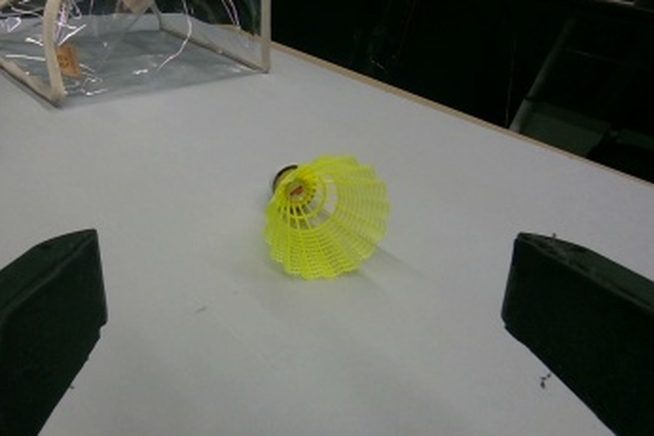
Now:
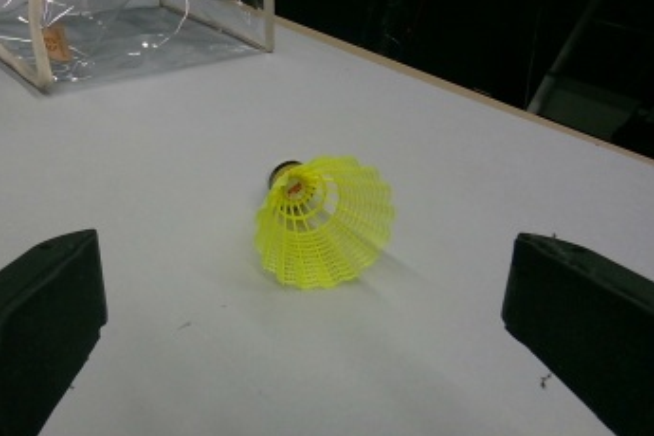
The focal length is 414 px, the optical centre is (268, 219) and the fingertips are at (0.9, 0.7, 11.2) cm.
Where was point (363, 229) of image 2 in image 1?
[361, 225]
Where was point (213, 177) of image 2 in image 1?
[219, 181]
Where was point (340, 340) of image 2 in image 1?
[343, 323]
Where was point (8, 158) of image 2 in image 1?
[25, 163]
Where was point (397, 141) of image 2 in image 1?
[389, 152]
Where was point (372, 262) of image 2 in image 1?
[370, 255]
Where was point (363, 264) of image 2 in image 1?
[361, 256]
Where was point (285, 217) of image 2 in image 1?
[288, 216]
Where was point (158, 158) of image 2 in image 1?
[166, 165]
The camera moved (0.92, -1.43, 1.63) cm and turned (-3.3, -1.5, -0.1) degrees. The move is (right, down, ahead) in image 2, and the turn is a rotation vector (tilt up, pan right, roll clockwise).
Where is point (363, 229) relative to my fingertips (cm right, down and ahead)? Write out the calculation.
In image 1: (361, 225)
Lens distortion: small
Corrected for the turn = (361, 225) rotated by (3.3, 1.5, 0.1) degrees = (373, 201)
Shift in y = 201 - 229 = -28 px
Pixels from centre = 201 - 219 = -18 px
Depth = (focal length * move down - pixels from centre * move ahead) / shift = (414 * (-1.43) - (-18) * 1.63) / (-28) = (-592.02 - (-29.34)) / (-28) = -562.68 / (-28) = 20.1 cm
Right of the camera = (x - centre x) * depth / focal length = (363 - 268) * 20.1 / 414 = 4.6 cm
Down from the camera = (y - centre y) * depth / focal length = (229 - 219) * 20.1 / 414 = 0.5 cm
From the fingertips = (right, down, depth) - fingertips = (4.6, 0.5, 20.1) - (0.9, 0.7, 11.2) = (3.7, -0.2, 8.9) cm
Between the fingers? no
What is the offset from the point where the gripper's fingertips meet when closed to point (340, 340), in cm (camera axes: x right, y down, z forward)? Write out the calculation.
In image 1: (343, 323)
Lens distortion: small
Corrected for the turn = (343, 323) rotated by (3.3, 1.5, 0.1) degrees = (353, 299)
Shift in y = 299 - 340 = -41 px
Pixels from centre = 299 - 219 = 80 px
Depth = (focal length * move down - pixels from centre * move ahead) / shift = (414 * (-1.43) - 80 * 1.63) / (-41) = (-592.02 - 130.4) / (-41) = -722.42 / (-41) = 17.6 cm
Right of the camera = (x - centre x) * depth / focal length = (340 - 268) * 17.6 / 414 = 3.1 cm
Down from the camera = (y - centre y) * depth / focal length = (340 - 219) * 17.6 / 414 = 5.1 cm
From the fingertips = (right, down, depth) - fingertips = (3.1, 5.1, 17.6) - (0.9, 0.7, 11.2) = (2.2, 4.4, 6.4) cm
Between the fingers? no
